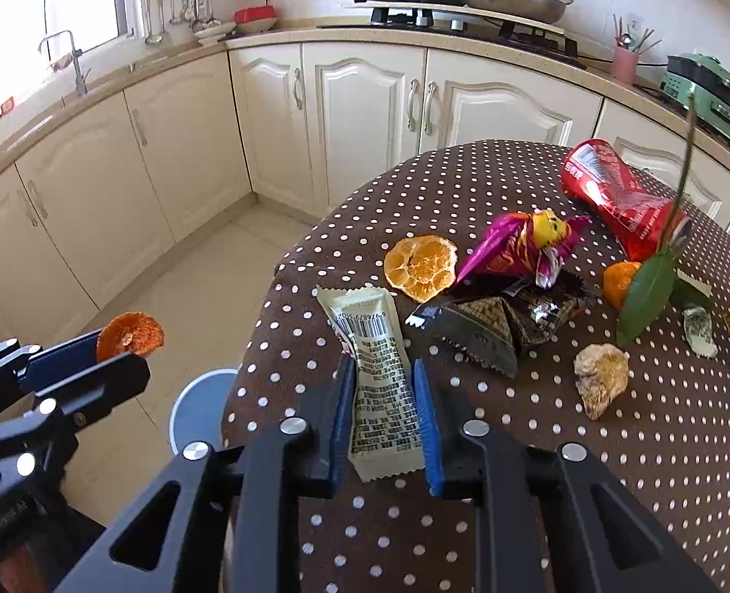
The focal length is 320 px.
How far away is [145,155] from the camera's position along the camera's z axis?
837 millimetres

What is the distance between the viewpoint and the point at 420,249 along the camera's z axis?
15.9cm

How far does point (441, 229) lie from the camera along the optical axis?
0.180m

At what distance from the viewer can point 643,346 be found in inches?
4.89

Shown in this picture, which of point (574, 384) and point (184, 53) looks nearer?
point (574, 384)

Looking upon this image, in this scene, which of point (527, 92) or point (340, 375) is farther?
point (527, 92)

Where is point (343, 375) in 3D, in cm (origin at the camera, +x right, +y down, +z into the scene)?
(-0.7, 2.5, 10.2)

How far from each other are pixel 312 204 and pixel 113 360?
1.147 meters

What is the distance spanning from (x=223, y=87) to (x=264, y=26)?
60.4 centimetres

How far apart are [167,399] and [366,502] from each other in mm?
960

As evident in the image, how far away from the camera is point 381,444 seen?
0.102 metres

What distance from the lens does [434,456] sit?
0.231 ft

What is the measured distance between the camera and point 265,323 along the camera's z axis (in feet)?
0.469

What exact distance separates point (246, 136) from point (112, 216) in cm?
60.9

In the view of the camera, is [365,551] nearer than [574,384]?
Yes

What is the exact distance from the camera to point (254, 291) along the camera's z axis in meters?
1.073

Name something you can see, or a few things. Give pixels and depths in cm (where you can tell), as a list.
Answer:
- counter [646, 487]
- white wrapper [376, 372]: 11.5 cm

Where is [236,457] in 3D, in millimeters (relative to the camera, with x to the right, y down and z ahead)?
(-33, 41, 71)
